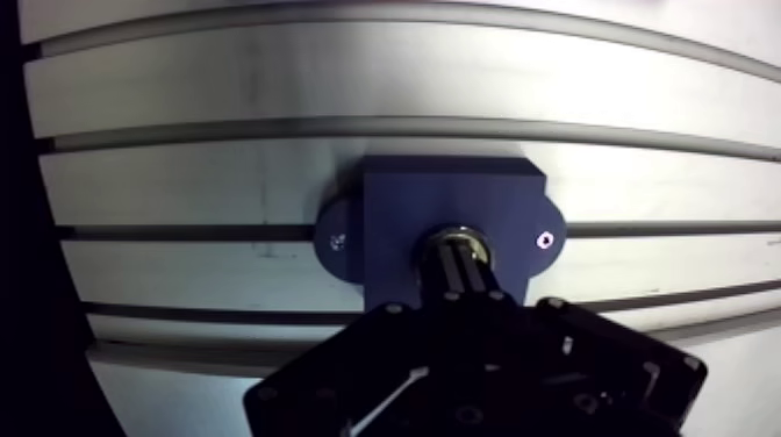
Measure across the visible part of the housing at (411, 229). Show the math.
Physical span ≈ 11.7 cm
Edge pixels: (312, 236), (564, 219)
Span in the image = sqrt((564 - 312)^2 + (236 - 219)^2) = 253 px
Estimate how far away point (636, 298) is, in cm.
23.6
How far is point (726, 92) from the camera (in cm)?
17.7
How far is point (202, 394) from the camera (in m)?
0.235
